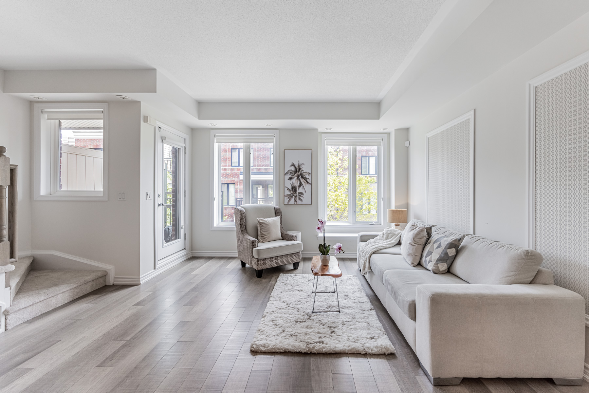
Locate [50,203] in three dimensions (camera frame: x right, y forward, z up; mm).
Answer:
(-3226, 3855, -93)

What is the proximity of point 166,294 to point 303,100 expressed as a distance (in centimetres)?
344

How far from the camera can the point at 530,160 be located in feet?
7.77

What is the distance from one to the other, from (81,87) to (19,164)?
1312mm

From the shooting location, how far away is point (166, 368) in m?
1.99

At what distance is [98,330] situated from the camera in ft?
8.35

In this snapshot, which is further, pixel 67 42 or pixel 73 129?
pixel 73 129

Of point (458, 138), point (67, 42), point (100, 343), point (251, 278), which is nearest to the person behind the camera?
point (100, 343)

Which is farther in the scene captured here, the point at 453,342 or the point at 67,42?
the point at 67,42

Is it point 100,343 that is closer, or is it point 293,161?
point 100,343

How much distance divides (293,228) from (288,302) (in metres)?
2.39

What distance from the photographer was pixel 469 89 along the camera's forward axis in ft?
10.6

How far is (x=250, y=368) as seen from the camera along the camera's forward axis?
1995mm

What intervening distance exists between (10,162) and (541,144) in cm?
563

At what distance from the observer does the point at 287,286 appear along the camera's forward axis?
3.75 metres

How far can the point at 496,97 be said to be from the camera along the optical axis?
2.78 metres

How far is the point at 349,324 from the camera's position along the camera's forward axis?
2.62 meters

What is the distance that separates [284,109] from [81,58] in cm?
269

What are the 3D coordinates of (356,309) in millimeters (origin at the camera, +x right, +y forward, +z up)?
(632, 2959, -1153)

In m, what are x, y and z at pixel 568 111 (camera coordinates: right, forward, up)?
(1.93, 2.05, 0.60)

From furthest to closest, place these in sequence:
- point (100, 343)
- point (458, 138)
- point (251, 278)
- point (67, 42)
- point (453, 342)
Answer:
point (251, 278) → point (458, 138) → point (67, 42) → point (100, 343) → point (453, 342)

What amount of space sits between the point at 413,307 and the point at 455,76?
7.48 ft

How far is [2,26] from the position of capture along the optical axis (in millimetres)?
2543
